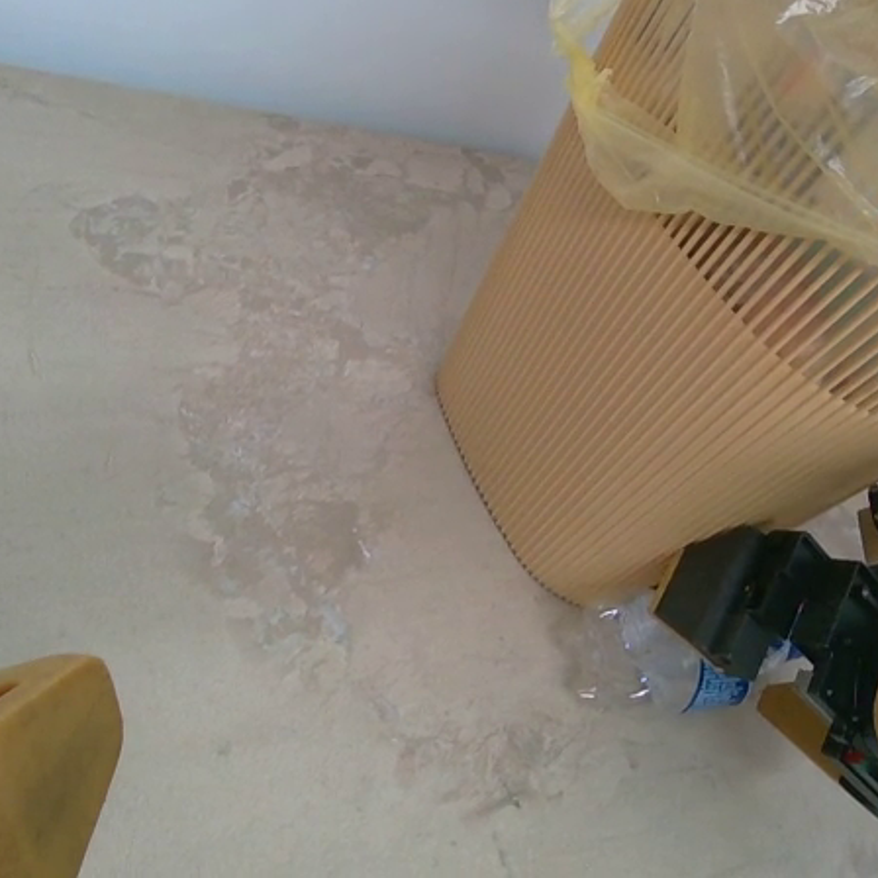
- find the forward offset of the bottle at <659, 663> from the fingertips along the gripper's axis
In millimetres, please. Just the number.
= 231
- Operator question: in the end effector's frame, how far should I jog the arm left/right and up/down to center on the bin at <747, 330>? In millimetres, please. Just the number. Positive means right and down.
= (93, 25)
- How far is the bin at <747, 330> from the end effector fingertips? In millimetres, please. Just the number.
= 213
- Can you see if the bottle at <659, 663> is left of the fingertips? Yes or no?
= no
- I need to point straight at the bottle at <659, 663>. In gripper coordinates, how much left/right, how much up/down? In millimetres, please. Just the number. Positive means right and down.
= (90, 227)
